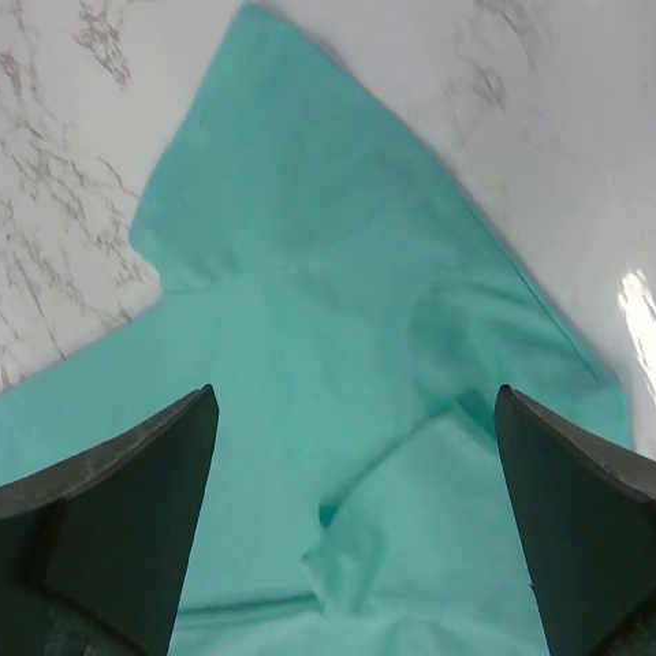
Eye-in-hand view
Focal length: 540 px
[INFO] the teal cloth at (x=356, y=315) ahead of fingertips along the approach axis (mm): 117
